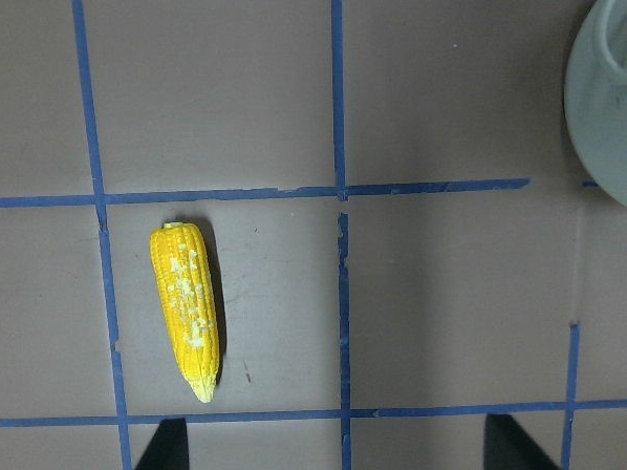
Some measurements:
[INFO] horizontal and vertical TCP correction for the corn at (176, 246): left by 5 inches, up by 1 inch
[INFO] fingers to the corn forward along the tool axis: 12 inches
